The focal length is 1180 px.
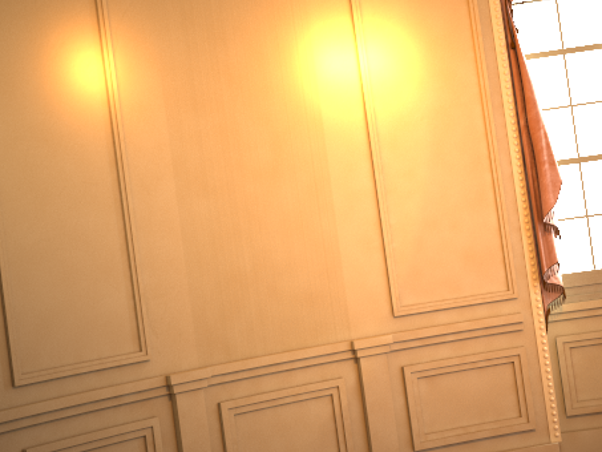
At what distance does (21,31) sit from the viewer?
210 inches

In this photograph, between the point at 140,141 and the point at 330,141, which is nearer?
the point at 140,141

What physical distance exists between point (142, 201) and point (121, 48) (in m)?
0.73

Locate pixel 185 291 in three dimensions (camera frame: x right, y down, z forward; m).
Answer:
(-0.55, 0.31, 5.73)

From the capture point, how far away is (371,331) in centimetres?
614

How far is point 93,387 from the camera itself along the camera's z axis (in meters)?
5.39

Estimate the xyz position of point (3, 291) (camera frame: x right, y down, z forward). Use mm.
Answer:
(-1236, 273, 5099)

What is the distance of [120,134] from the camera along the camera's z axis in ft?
18.4

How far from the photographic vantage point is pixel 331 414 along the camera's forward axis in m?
6.04

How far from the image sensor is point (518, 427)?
6.24 m

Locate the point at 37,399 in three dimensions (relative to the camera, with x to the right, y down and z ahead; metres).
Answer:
(-1.11, 0.74, 5.19)

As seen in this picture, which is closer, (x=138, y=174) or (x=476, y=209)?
(x=138, y=174)

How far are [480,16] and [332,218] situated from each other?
1.38 m

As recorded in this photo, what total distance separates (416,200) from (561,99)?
1072 mm

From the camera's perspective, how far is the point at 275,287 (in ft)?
19.6

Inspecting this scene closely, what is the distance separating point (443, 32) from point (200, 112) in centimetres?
142

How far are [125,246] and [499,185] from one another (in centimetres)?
203

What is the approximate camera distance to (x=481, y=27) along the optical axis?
250 inches

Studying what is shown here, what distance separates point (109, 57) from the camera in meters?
5.60

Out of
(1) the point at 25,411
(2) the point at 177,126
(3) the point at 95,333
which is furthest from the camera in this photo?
(2) the point at 177,126

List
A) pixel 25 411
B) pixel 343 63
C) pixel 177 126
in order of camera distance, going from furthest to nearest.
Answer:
pixel 343 63 > pixel 177 126 > pixel 25 411

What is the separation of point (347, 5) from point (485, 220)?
1.36 meters

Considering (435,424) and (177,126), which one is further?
(435,424)
